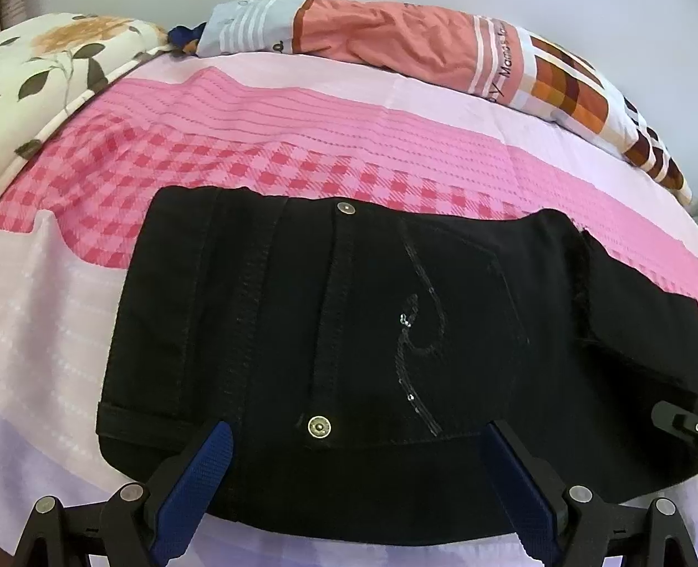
Can you measure the frayed leg hem at [584, 284] to the orange patterned pillow at [437, 57] (millimetres)?
Answer:
401
Which one is less deep in the scene, the orange patterned pillow at [437, 57] or the frayed leg hem at [584, 284]?
Answer:
frayed leg hem
How far is the spot at pixel [336, 279] from me, looking through this camera (millimetres)?
Answer:
160
